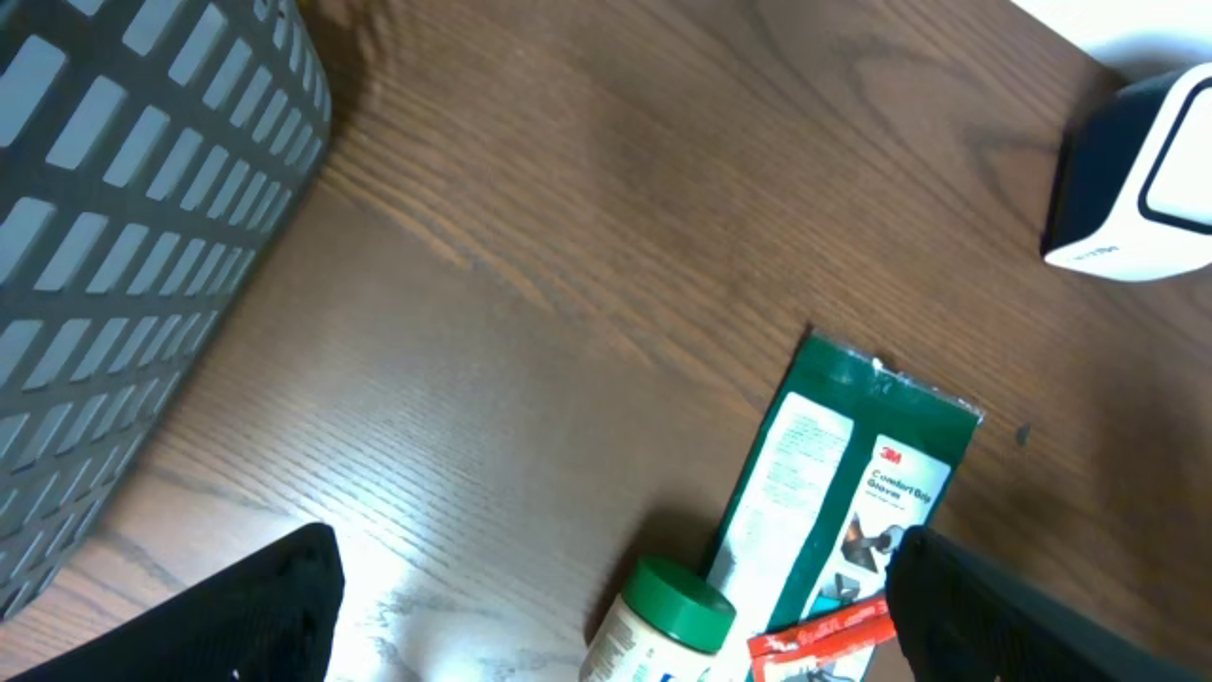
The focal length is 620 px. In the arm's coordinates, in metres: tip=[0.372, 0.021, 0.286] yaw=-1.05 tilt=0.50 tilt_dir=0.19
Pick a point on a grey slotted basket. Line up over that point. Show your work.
Grey slotted basket: at (165, 103)
Where the gripper would land: (525, 402)
Error right in the image ≈ -0.118 m
Error up in the image ≈ 0.107 m
Image right, in the arm's axes = (cos(yaw), sin(yaw)) = (cos(-1.05), sin(-1.05)) = (0.498, -0.867)
Image up, in the arm's axes = (-sin(yaw), cos(yaw)) = (0.867, 0.498)
Move = error right × image right + error up × image up = -0.118 × (0.498, -0.867) + 0.107 × (0.867, 0.498) = (0.034, 0.156) m
Goal = tip + move = (0.372, 0.021) + (0.034, 0.156) = (0.406, 0.177) m
Distance to move = √(0.034² + 0.156²) = 0.160 m
Lined up before moving (within 0.02 m)? 0.160 ≥ 0.02, so no
